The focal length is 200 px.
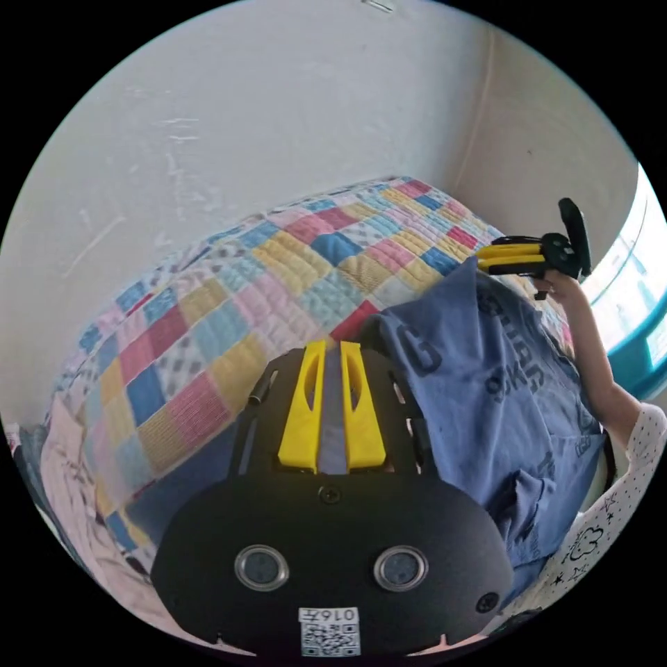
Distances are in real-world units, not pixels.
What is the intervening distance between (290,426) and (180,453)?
21.8cm

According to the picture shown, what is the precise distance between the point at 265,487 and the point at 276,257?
1.050 ft

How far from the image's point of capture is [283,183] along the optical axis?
1.141 feet

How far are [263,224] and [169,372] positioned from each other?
0.314 metres

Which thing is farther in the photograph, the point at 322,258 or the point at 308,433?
the point at 322,258

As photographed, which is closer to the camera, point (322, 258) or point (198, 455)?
point (198, 455)

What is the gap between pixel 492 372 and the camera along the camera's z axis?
8.06 inches

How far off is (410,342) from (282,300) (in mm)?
177

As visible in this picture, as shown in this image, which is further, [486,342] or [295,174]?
[295,174]

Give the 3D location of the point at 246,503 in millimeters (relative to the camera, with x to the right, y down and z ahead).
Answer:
(-26, 48, 40)

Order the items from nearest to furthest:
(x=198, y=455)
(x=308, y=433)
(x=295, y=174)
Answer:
(x=308, y=433), (x=198, y=455), (x=295, y=174)

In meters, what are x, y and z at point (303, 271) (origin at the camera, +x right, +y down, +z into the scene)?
(-0.050, -0.104, 0.284)

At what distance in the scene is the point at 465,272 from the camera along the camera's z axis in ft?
0.881

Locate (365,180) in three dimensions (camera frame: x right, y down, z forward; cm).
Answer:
(8.8, -48.7, 48.0)

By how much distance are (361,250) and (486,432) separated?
325 millimetres

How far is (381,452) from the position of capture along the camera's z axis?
61mm

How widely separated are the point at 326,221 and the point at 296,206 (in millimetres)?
94

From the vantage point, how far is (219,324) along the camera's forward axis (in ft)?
0.792

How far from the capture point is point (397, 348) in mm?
203

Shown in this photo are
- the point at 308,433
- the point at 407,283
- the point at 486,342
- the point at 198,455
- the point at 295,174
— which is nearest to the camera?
the point at 308,433

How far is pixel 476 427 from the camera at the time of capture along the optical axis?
0.175m

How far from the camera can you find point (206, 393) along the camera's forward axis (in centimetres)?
20.0

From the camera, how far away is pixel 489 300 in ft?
0.868
